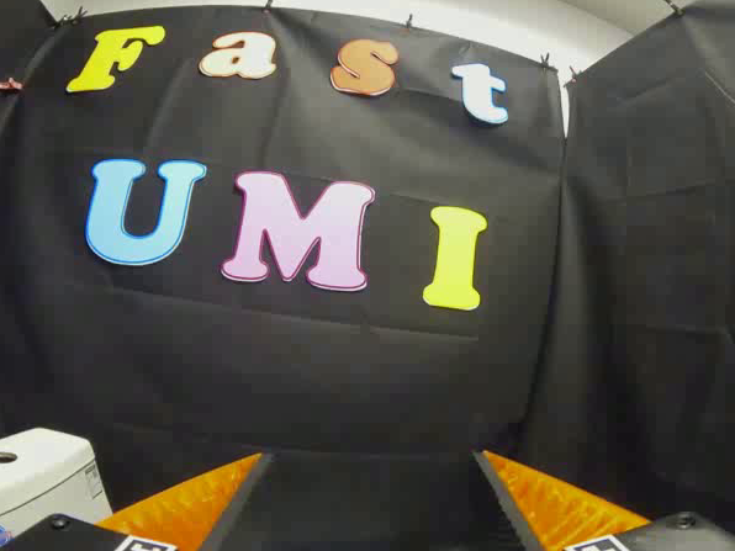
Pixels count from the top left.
Input: what depth is the spot at pixel 340,114 at
Tell me briefly.
Output: Roughly 107.2 centimetres.
Input: What's the depth to the spot at pixel 622,75? Tell me briefly.
Output: Estimated at 92.6 centimetres.
Input: Find the distance between the spot at pixel 423,406 and the camera. Tell me briefly.
Output: Depth: 99.4 centimetres.
